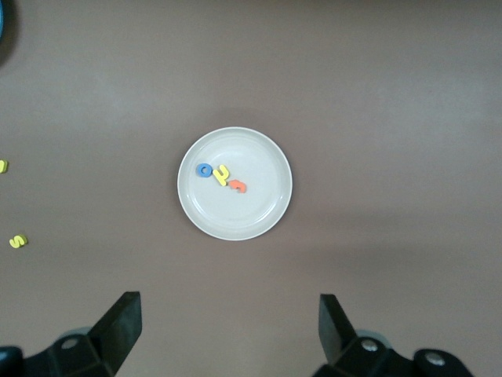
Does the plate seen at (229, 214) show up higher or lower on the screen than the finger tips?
Higher.
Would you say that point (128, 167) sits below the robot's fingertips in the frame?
No.
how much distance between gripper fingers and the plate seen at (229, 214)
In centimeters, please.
39.0 cm.
